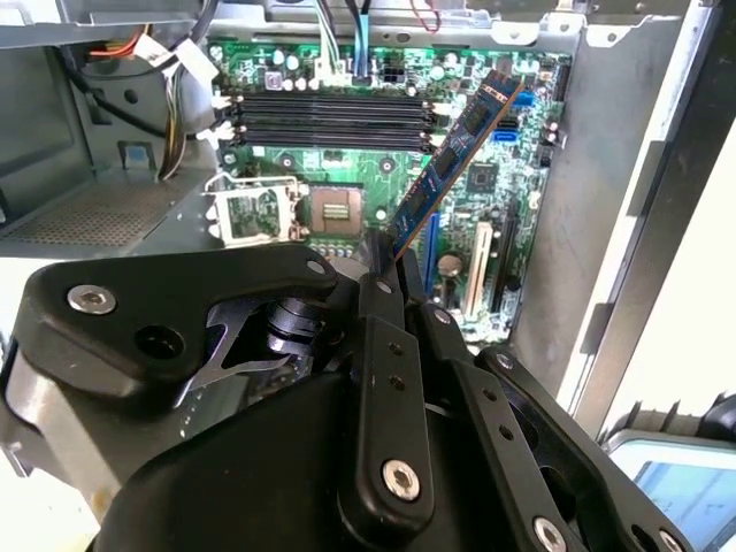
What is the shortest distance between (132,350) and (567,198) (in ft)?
0.995

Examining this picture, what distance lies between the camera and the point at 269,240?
366 millimetres

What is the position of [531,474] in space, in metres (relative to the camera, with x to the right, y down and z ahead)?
(0.027, 0.032, 0.073)

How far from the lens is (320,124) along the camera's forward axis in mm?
322

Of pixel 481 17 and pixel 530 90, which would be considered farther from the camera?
pixel 530 90

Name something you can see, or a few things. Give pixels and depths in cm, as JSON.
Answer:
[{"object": "green motherboard", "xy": [506, 184], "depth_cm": 34.3}, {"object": "ram", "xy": [454, 155], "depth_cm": 14.6}]

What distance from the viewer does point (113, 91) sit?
33.0 centimetres

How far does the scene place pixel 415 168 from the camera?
0.339 metres

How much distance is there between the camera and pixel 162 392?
6.8 cm

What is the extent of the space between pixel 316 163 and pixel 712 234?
0.329m

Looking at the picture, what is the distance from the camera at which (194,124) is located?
337mm

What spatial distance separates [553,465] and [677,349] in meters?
0.432

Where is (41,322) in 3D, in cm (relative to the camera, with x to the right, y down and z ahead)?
(-4.8, 0.7, 6.6)

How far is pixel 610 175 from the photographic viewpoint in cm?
25.4

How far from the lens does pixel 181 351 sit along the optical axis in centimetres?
7.4

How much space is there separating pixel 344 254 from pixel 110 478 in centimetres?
31.5

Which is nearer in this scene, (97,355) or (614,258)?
(97,355)
